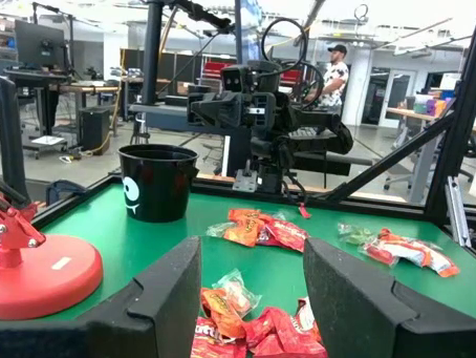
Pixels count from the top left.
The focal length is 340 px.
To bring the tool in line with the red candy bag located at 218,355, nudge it left.
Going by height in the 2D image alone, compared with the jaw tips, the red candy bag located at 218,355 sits lower.
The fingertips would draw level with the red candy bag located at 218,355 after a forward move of 144mm.
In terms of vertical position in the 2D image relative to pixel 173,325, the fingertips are further up.
